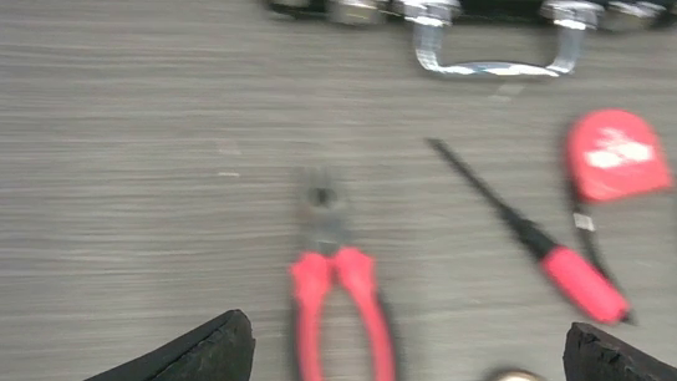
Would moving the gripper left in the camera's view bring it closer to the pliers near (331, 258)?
yes
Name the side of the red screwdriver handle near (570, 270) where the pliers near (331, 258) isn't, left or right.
right
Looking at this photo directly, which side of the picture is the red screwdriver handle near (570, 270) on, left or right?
right
